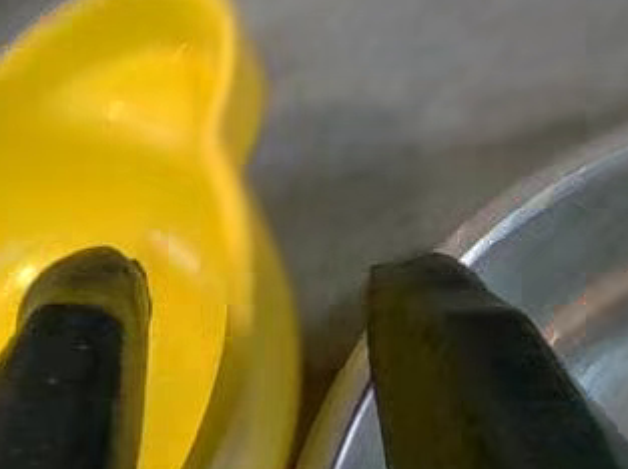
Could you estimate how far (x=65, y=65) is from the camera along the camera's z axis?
0.156 meters

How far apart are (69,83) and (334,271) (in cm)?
6.7

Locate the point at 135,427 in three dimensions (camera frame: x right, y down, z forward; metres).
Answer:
(-0.017, 0.018, 0.074)

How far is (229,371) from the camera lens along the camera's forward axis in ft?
0.361

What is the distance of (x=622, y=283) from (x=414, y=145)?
0.196 ft

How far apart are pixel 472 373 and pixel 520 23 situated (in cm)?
13.5

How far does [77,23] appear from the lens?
152mm

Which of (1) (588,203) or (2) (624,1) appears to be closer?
(1) (588,203)

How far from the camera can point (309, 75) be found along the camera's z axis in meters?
0.200

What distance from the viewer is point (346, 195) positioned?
0.180 m

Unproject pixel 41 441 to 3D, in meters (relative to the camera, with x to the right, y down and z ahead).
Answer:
(-0.021, 0.016, 0.061)

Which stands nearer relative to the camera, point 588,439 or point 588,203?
point 588,439

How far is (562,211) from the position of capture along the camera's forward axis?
0.437 feet

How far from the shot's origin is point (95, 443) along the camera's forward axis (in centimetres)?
6.3

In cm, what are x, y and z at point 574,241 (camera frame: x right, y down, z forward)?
(4.0, 0.1, 13.4)

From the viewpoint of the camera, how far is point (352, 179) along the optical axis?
18.2cm

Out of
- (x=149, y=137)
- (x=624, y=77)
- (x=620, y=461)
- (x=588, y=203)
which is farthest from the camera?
(x=624, y=77)

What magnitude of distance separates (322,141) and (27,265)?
0.073m

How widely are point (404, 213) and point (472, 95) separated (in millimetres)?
32

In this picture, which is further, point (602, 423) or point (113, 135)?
point (113, 135)

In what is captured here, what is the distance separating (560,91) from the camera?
0.178 metres

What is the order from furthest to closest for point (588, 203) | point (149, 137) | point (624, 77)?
point (624, 77), point (149, 137), point (588, 203)

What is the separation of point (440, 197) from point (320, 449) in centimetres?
6.4
